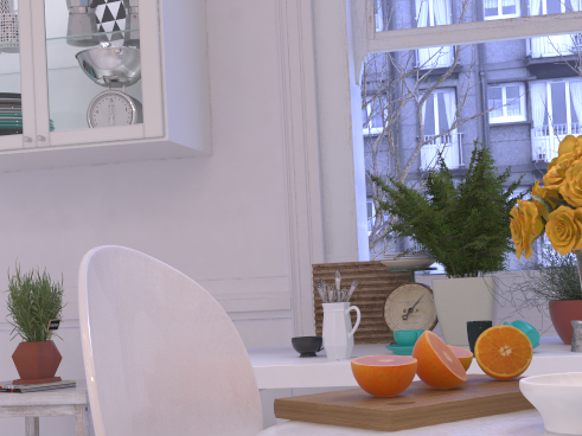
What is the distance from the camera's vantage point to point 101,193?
355 centimetres

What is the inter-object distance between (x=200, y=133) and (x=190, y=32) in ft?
1.03

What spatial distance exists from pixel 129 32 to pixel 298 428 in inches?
84.1

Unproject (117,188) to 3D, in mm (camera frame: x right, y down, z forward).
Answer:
(-575, -95, 3534)

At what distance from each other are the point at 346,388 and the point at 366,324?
403 millimetres

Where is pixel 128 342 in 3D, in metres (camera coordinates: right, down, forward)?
(-0.17, 0.13, 1.11)

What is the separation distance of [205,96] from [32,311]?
2.95ft

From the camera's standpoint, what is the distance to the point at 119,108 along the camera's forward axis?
3116 millimetres

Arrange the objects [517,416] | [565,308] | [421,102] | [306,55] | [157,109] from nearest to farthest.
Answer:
1. [517,416]
2. [565,308]
3. [157,109]
4. [306,55]
5. [421,102]

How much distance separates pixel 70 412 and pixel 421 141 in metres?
2.58

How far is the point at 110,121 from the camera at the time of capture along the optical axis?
10.2 ft

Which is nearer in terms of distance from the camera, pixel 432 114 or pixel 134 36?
pixel 134 36

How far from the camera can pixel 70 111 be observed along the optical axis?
10.3 ft

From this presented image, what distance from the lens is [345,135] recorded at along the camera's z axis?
3378 millimetres

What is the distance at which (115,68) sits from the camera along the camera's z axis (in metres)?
3.13

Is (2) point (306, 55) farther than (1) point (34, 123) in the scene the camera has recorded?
Yes

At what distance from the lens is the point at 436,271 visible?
6576 millimetres

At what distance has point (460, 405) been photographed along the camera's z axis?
117cm

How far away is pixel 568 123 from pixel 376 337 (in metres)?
3.86

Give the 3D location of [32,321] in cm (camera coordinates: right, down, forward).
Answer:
(-74, 30, 304)

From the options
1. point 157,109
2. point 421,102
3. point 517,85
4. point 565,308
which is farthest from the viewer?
point 517,85

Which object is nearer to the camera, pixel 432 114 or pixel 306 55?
pixel 306 55

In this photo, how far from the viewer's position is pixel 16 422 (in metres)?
3.59
